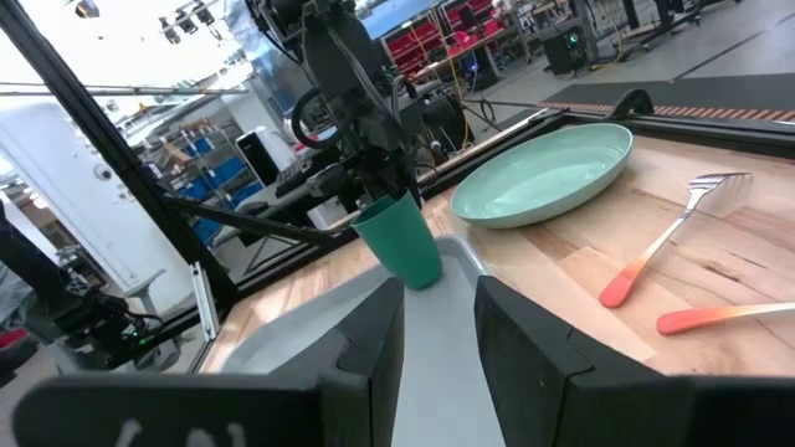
> Suppose the picture is drawn on a screen starting at its top row. Which shows up first, the orange-handled spoon at 683,320 or the cup at 390,225?
[A] the orange-handled spoon
[B] the cup
B
> If we keep only the pixel columns to the right of the cup at 390,225's center, is the fork at 702,185's center kept?
[A] yes
[B] no
A
> Stretching a string straight from the camera to each, which of the cup at 390,225 or the orange-handled spoon at 683,320 needs more string?
[A] the cup
[B] the orange-handled spoon
A
> To push the fork at 702,185 off the farther of the photo's left and right edges, which side of it do I poke, right or left?
[A] right
[B] left
A
> Would 'it's to the right of the cup at 390,225' be a correct hint for locating the orange-handled spoon at 683,320 in this photo?
[A] yes
[B] no
A
> When adding a border on one side to centre the orange-handled spoon at 683,320, which side gets the border, left or right?
[A] left
[B] right
B
